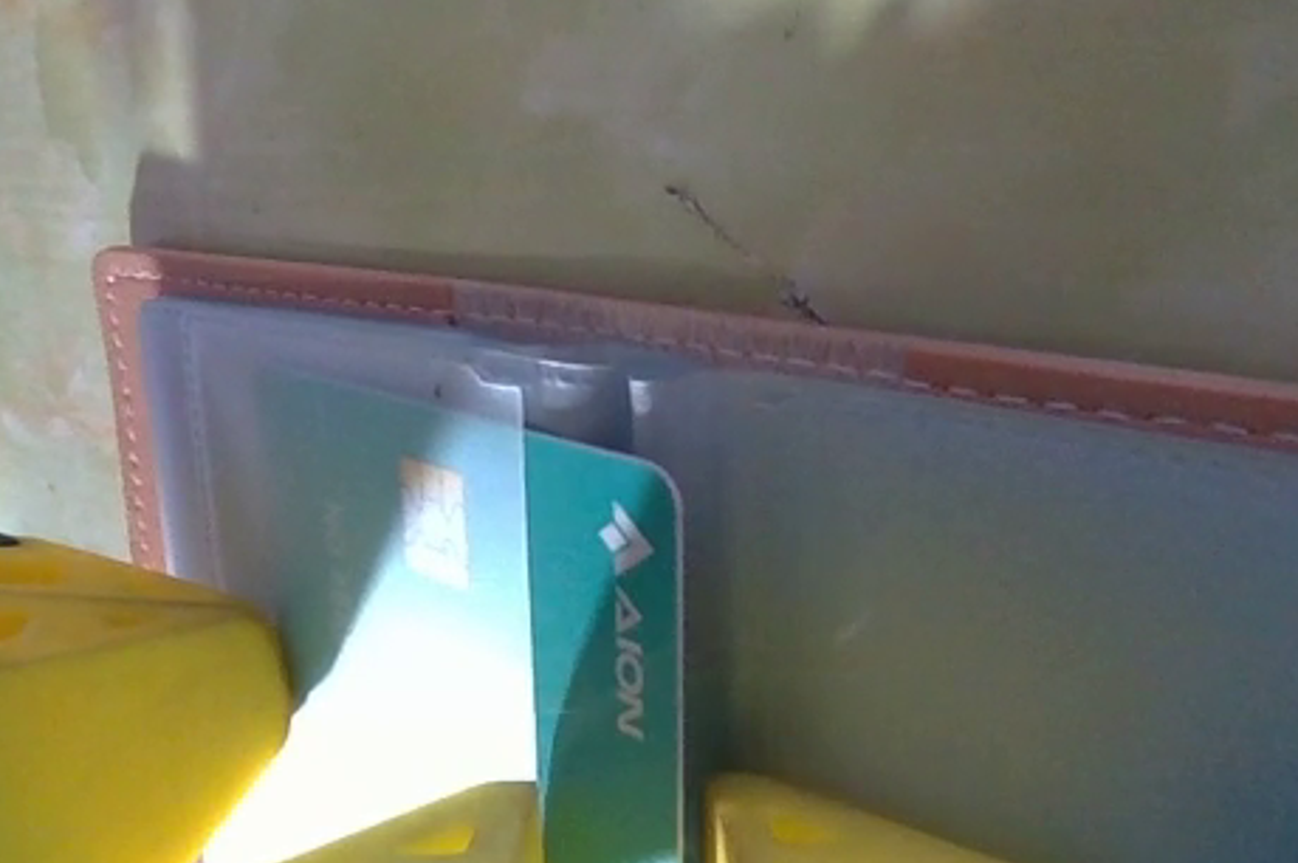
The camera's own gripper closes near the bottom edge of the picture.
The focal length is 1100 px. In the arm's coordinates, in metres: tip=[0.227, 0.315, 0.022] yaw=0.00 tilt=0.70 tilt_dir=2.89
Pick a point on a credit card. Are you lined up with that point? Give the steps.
Credit card: at (608, 683)
Going straight down, the gripper lands at: (621, 829)
Error right in the image ≈ 0.000 m
Error up in the image ≈ 0.014 m
Image right, in the arm's axes = (cos(yaw), sin(yaw)) = (cos(0.00), sin(0.00)) = (1.000, 0.000)
Image up, in the arm's axes = (-sin(yaw), cos(yaw)) = (0.000, 1.000)
Move = error right · image right + error up · image up = 0.000 · (1.000, 0.000) + 0.014 · (0.000, 1.000) = (0.000, 0.014) m
Goal = tip + move = (0.227, 0.315) + (0.000, 0.014) = (0.227, 0.329) m
Length of the move = √(0.000² + 0.014²) = 0.014 m
Lined up (within 0.02 m)? 0.014 < 0.02, so yes
